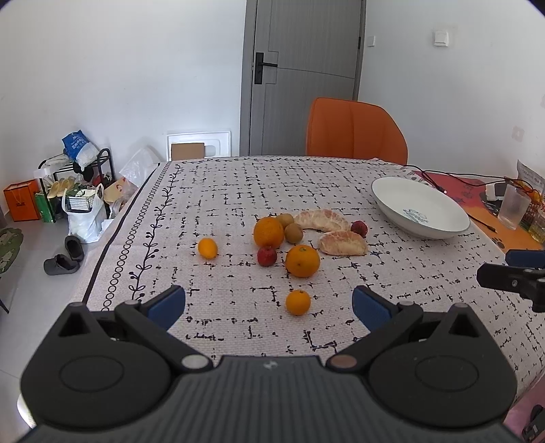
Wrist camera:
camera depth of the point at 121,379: 4.6 centimetres
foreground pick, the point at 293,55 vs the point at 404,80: the point at 404,80
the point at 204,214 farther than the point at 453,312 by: 29.2 centimetres
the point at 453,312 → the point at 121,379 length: 10.9 centimetres
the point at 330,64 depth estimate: 147.4 centimetres
